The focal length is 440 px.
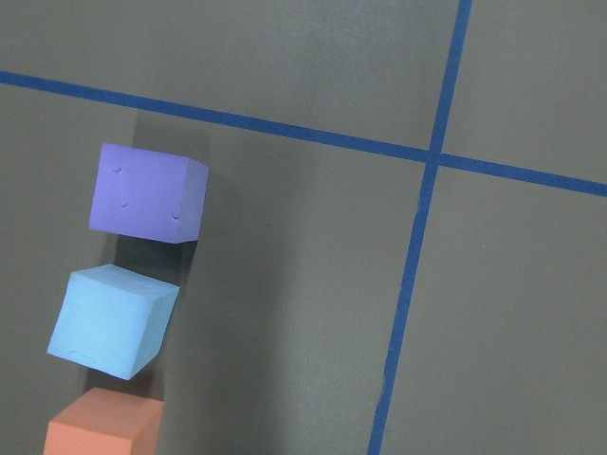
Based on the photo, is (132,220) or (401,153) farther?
(401,153)

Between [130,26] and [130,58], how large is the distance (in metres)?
0.026

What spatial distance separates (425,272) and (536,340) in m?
0.107

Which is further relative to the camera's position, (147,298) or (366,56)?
(366,56)

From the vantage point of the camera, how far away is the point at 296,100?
1.171 feet

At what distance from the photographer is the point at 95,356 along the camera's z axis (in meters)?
0.302

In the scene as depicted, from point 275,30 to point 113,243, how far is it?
0.220 m

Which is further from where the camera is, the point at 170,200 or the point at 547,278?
the point at 547,278

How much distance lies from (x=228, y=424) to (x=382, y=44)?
13.30 inches

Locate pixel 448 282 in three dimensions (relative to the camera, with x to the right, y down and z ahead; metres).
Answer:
(0.118, 0.047, 0.358)

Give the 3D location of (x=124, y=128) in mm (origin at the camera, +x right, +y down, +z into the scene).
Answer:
(-147, -80, 360)

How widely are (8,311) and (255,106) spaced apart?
0.883ft

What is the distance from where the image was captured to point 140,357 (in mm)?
317

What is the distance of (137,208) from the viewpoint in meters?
0.300

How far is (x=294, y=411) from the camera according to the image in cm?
36.3

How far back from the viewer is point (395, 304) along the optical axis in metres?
0.359

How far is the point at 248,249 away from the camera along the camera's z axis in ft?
1.183

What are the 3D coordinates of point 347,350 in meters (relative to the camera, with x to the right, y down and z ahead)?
(0.036, 0.103, 0.361)

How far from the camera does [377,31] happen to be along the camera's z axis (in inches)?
13.93

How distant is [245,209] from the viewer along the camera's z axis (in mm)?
360
